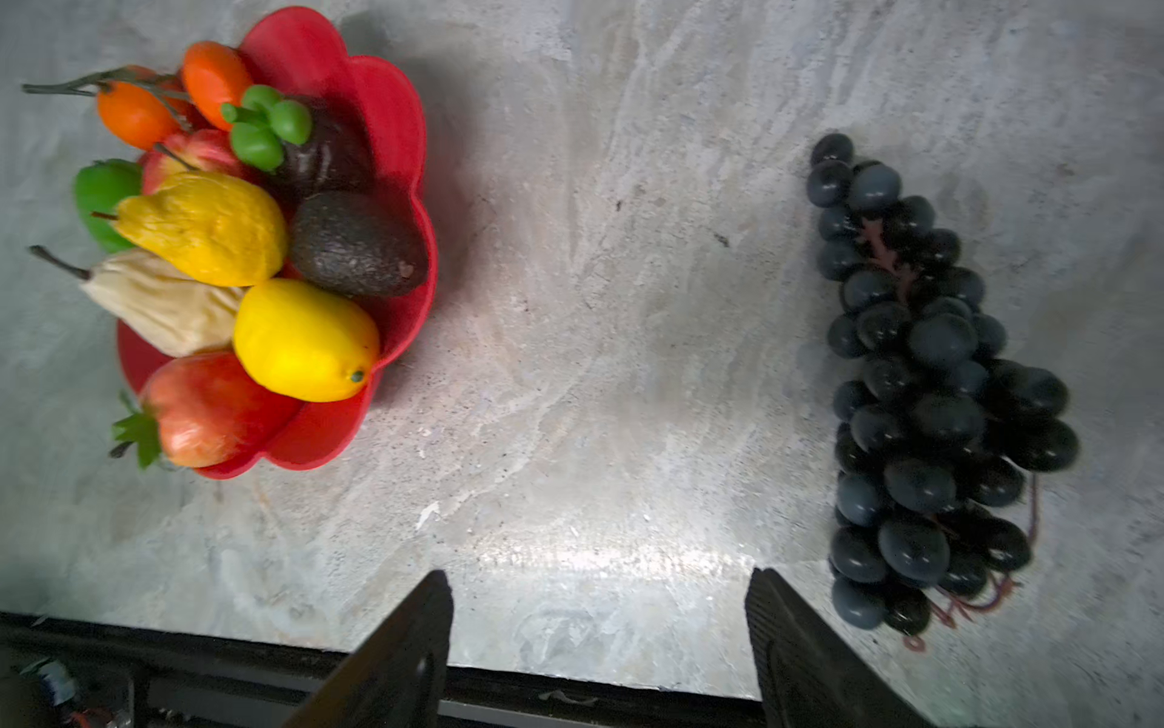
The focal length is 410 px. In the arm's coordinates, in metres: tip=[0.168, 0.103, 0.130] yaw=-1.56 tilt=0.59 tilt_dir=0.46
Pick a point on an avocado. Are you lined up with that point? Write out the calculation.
Avocado: at (357, 251)
Spot straight below the gripper: (660, 473)
Gap right in the image ≈ -0.147 m
Gap up in the image ≈ 0.108 m
Image right, in the arm's axes = (cos(yaw), sin(yaw)) = (cos(-1.56), sin(-1.56)) = (0.011, -1.000)
Image up, in the arm's axes = (-sin(yaw), cos(yaw)) = (1.000, 0.011)
Move = gap right × image right + gap up × image up = -0.147 × (0.011, -1.000) + 0.108 × (1.000, 0.011) = (0.106, 0.148) m
Goal = tip + move = (0.168, 0.103) + (0.106, 0.148) = (0.274, 0.251) m
Distance to move = √(0.106² + 0.148²) = 0.182 m
Lined up (within 0.02 m)? 0.182 ≥ 0.02, so no
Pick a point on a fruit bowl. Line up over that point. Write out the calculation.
Fruit bowl: at (293, 49)
Spot straight below the gripper: (660, 473)
Gap right in the image ≈ -0.211 m
Gap up in the image ≈ 0.231 m
Image right, in the arm's axes = (cos(yaw), sin(yaw)) = (cos(-1.56), sin(-1.56)) = (0.011, -1.000)
Image up, in the arm's axes = (-sin(yaw), cos(yaw)) = (1.000, 0.011)
Move = gap right × image right + gap up × image up = -0.211 × (0.011, -1.000) + 0.231 × (1.000, 0.011) = (0.229, 0.214) m
Goal = tip + move = (0.168, 0.103) + (0.229, 0.214) = (0.397, 0.317) m
Distance to move = √(0.229² + 0.214²) = 0.313 m
Lined up before moving (within 0.02 m)? 0.313 ≥ 0.02, so no
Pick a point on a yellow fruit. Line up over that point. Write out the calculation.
Yellow fruit: at (305, 335)
Spot straight below the gripper: (660, 473)
Gap right in the image ≈ -0.173 m
Gap up in the image ≈ 0.068 m
Image right, in the arm's axes = (cos(yaw), sin(yaw)) = (cos(-1.56), sin(-1.56)) = (0.011, -1.000)
Image up, in the arm's axes = (-sin(yaw), cos(yaw)) = (1.000, 0.011)
Move = gap right × image right + gap up × image up = -0.173 × (0.011, -1.000) + 0.068 × (1.000, 0.011) = (0.066, 0.174) m
Goal = tip + move = (0.168, 0.103) + (0.066, 0.174) = (0.234, 0.277) m
Distance to move = √(0.066² + 0.174²) = 0.186 m
Lined up before moving (within 0.02 m)? 0.186 ≥ 0.02, so no
